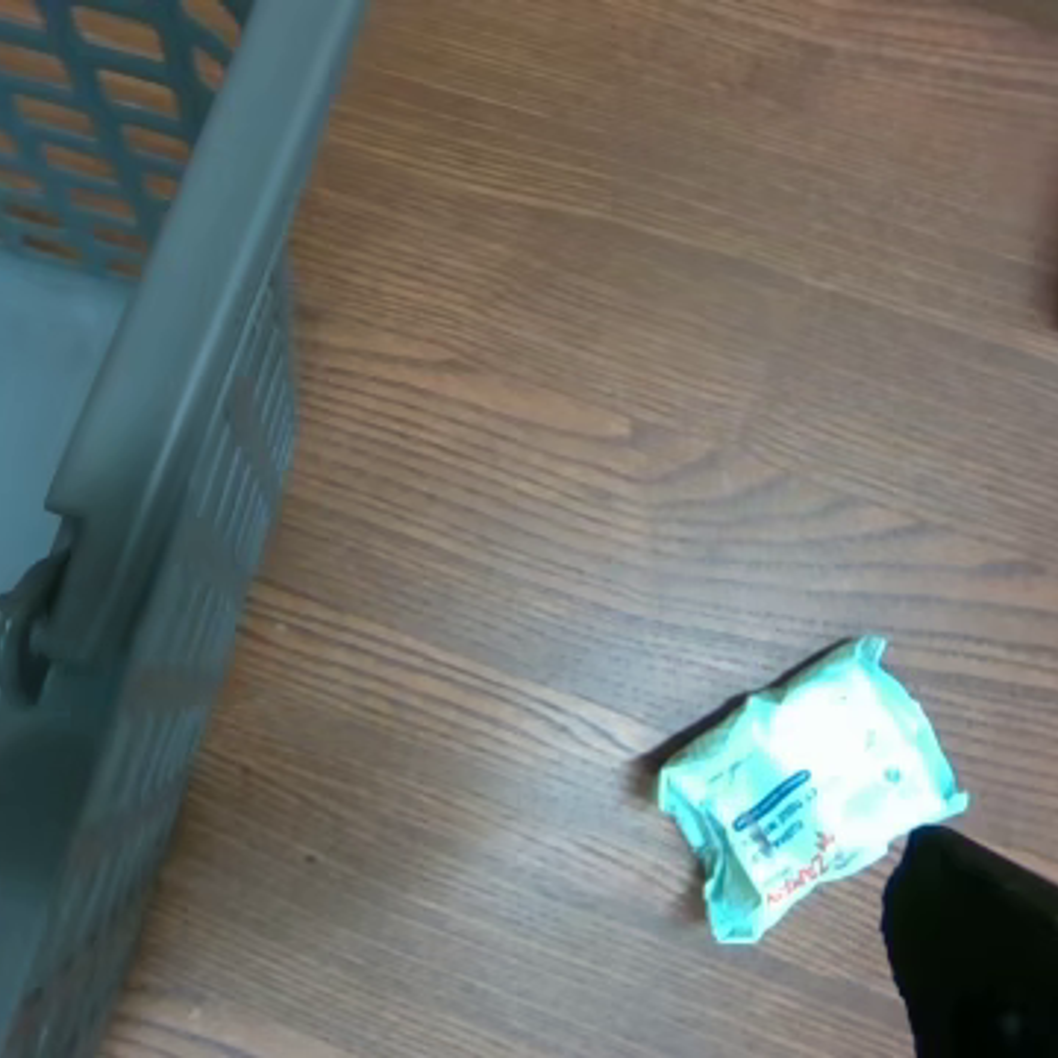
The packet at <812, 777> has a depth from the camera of 36.7 centimetres.
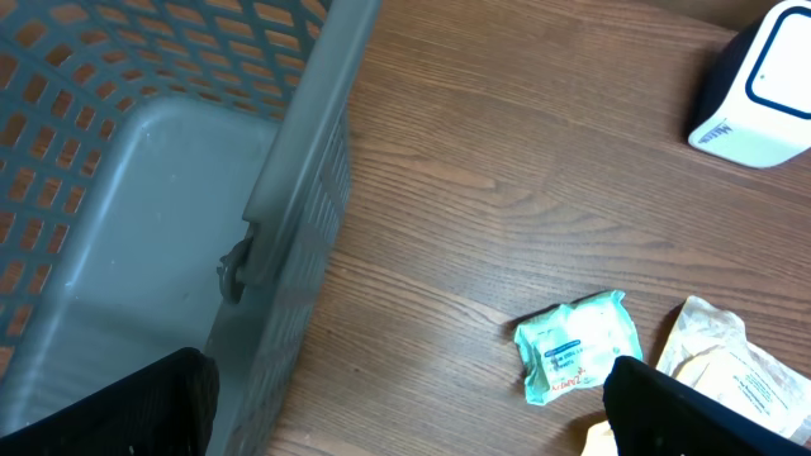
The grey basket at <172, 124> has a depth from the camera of 40.3 centimetres.
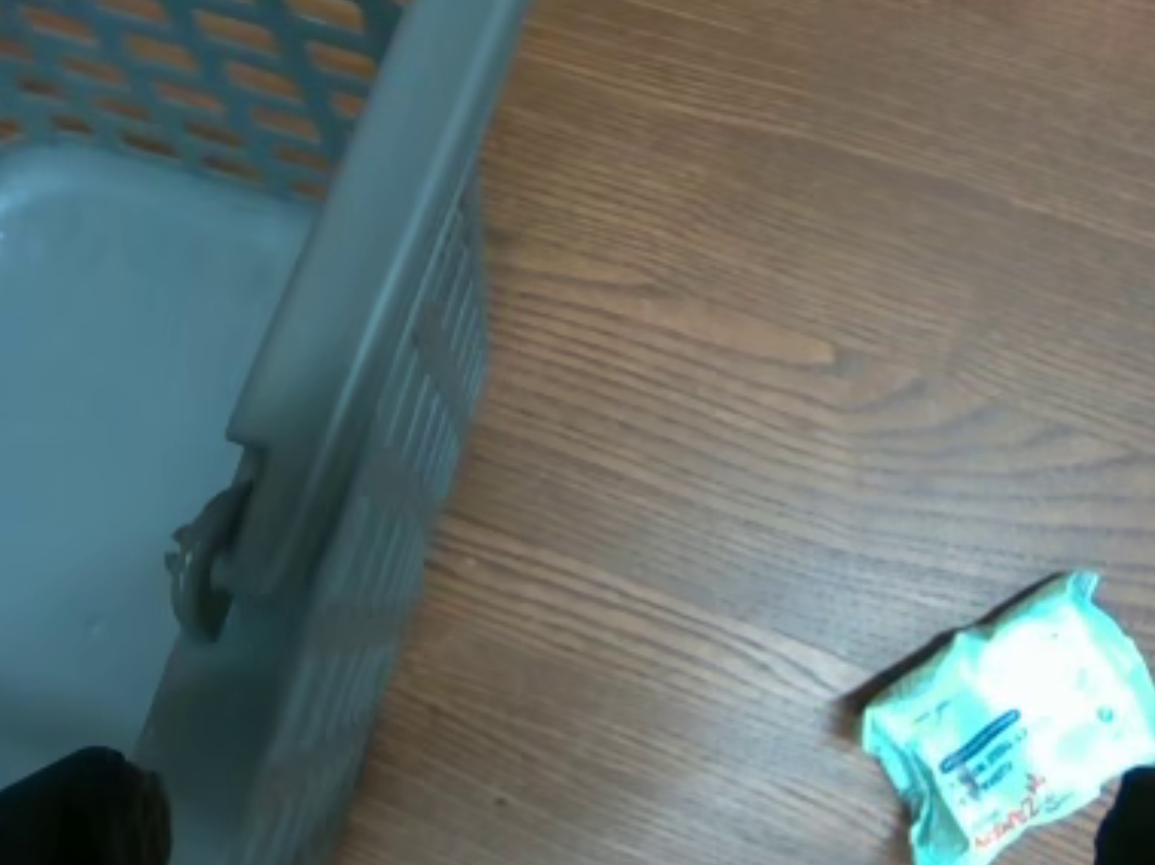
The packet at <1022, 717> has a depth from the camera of 36.7 centimetres.
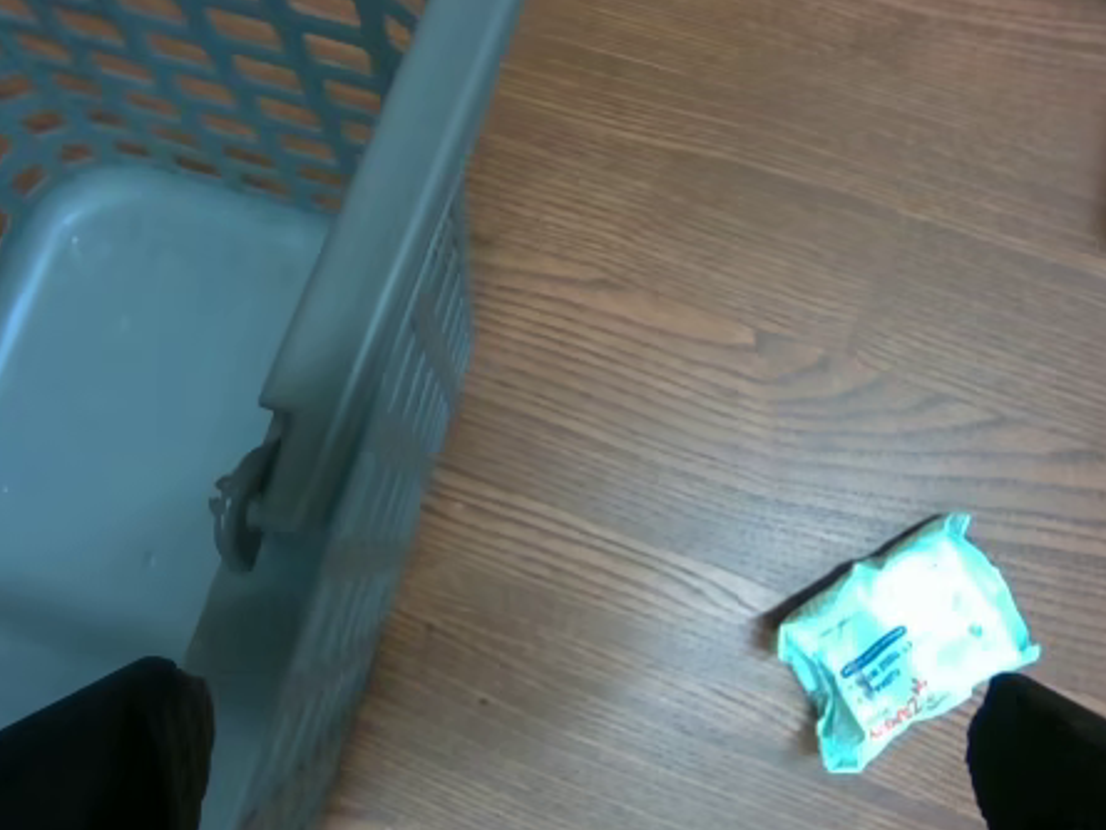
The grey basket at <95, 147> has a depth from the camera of 38.5 centimetres.
